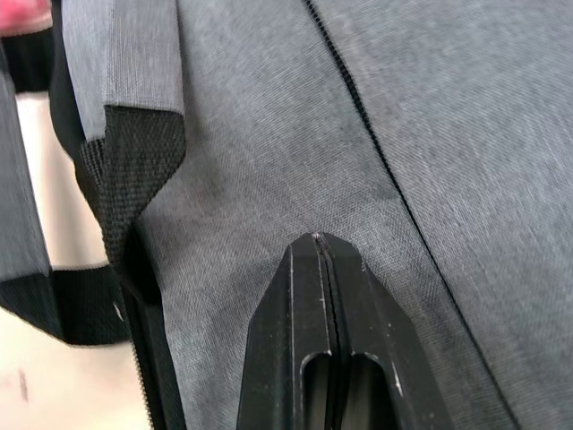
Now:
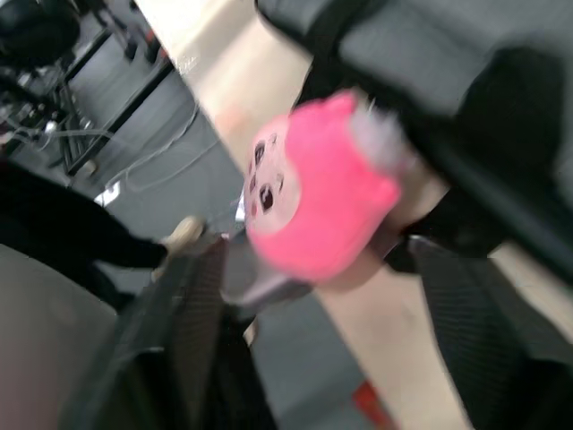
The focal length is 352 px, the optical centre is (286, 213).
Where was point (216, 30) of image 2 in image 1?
out of view
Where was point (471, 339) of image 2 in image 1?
on the gripper
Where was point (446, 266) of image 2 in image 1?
on the gripper
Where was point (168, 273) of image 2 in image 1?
on the gripper
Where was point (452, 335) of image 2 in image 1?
on the gripper
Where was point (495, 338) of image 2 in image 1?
on the gripper
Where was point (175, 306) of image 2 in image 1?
on the gripper
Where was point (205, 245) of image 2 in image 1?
on the gripper
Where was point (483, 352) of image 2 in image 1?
on the gripper
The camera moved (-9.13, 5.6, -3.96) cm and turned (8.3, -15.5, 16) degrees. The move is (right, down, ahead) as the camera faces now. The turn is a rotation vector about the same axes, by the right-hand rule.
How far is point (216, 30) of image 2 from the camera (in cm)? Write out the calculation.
Same point in image 1: out of view, so can't triangulate
Depth: about 33.2 cm
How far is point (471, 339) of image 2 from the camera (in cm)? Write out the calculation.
Same point in image 1: it moves with the camera, so can't triangulate
Depth: about 7.2 cm
